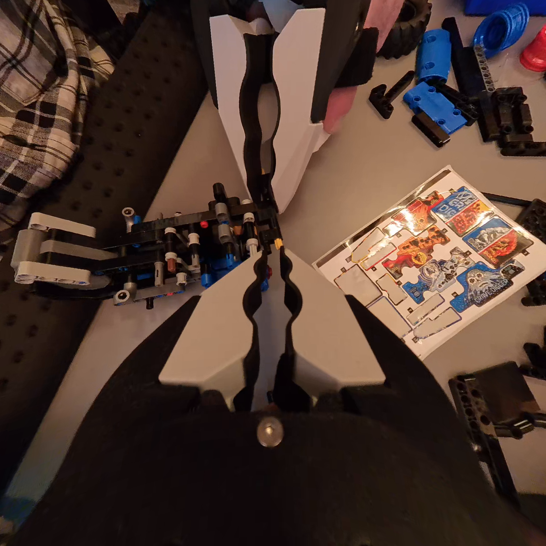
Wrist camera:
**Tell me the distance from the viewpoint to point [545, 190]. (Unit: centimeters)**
It's about 18.9 centimeters away.

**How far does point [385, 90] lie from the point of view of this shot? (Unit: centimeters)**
It's 21.8 centimeters away.

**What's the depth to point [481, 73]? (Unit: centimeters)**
Estimated at 20.9 centimeters.

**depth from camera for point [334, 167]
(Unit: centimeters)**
Looks like 21.3 centimeters.

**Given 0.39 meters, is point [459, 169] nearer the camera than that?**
yes

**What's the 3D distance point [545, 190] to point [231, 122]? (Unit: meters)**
Just about 0.256 meters.

